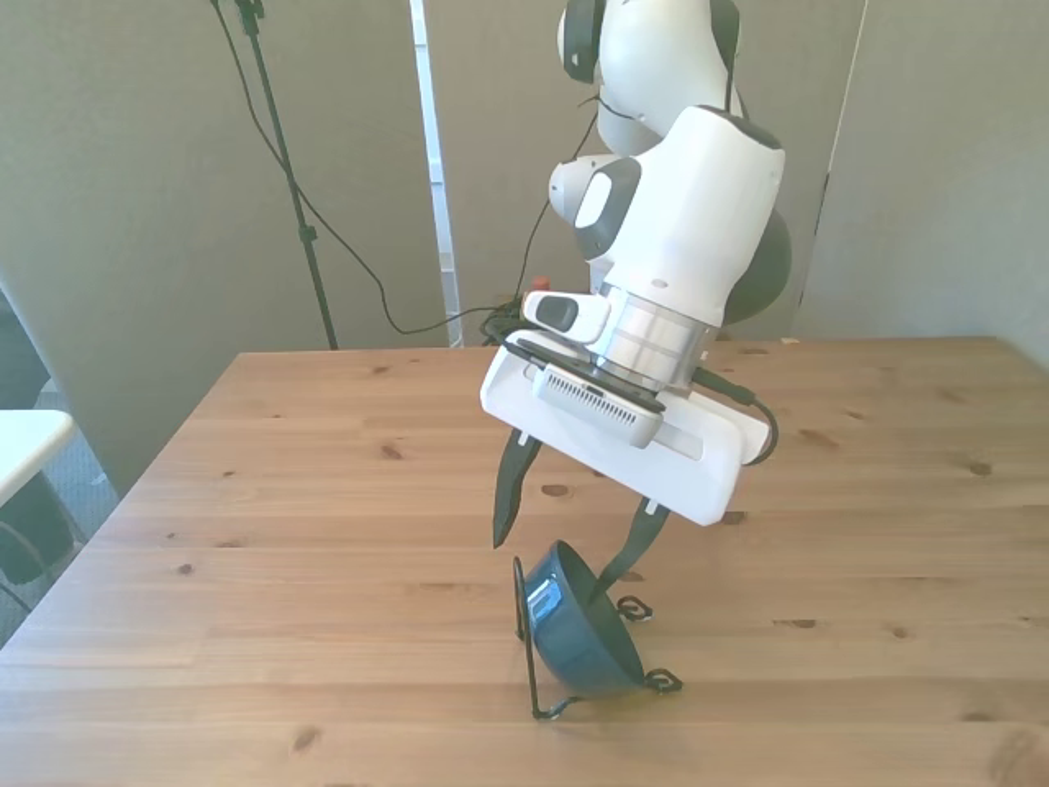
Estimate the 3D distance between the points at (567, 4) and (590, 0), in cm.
4.3
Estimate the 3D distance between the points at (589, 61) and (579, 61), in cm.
1.2
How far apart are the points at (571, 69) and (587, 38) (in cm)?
5.4
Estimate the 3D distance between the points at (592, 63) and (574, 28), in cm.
4.3
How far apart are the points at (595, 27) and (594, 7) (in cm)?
2.0
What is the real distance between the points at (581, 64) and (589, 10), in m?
0.059
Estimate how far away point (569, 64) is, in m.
0.771
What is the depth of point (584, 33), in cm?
73.2
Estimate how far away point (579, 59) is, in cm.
75.8
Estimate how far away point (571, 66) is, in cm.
77.2
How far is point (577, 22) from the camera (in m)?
0.732
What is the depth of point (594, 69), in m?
0.768
